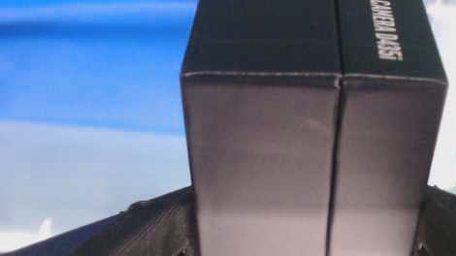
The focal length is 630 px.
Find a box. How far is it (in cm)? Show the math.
Location: (262, 73)
Edges: (189, 153), (332, 153)
Size in the image = 332 - 189 = 143 px
Actual size ~ 2.6 cm
Depth = focal length * actual size / size in the image = 630 * 2.6 / 143 = 11.5 cm
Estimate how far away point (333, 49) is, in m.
0.112
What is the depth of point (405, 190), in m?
0.127
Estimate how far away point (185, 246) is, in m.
0.147
